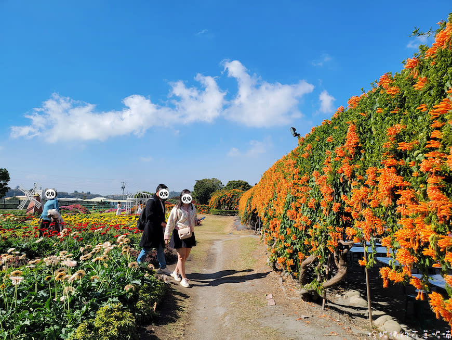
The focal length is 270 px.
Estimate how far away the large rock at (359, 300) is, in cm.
471.9
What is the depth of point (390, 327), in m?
3.56
